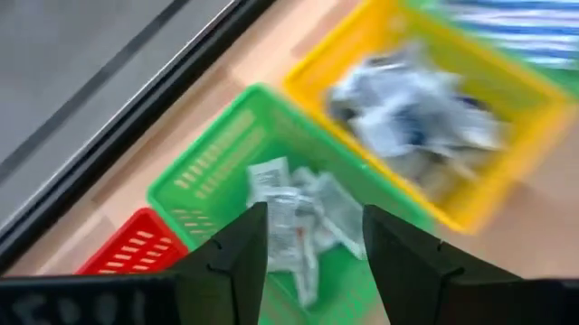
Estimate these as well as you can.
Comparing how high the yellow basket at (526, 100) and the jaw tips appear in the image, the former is higher.
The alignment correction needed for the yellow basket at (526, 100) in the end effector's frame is 0.147 m right and 0.030 m up.
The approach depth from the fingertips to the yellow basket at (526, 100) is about 0.103 m.
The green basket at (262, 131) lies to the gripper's left.
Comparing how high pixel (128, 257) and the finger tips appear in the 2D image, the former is lower.
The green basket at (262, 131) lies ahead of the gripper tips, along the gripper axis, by 0.139 m.
